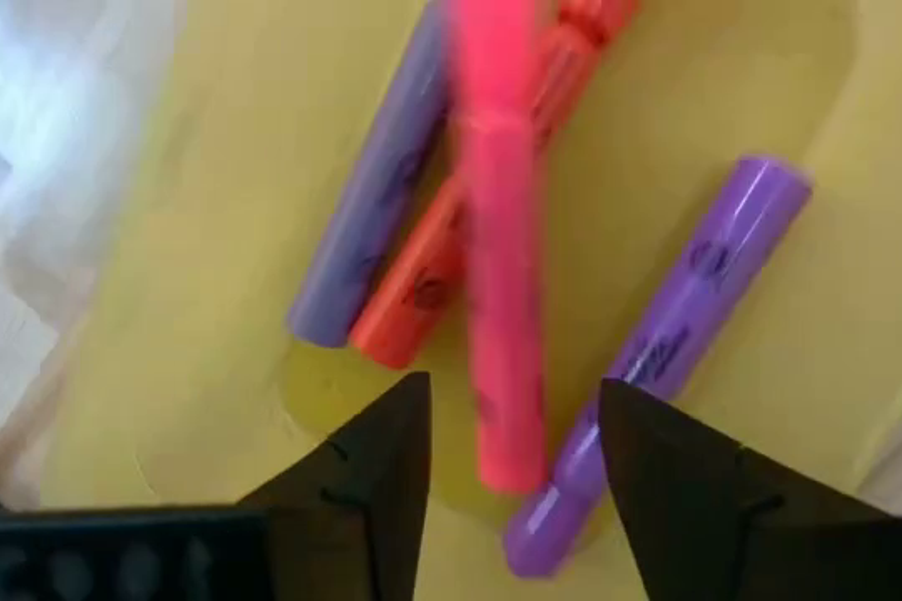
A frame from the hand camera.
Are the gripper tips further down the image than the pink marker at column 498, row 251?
yes

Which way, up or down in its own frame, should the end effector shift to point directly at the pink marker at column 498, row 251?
up

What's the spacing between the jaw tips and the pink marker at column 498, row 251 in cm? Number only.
3.0

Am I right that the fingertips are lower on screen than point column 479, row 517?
no

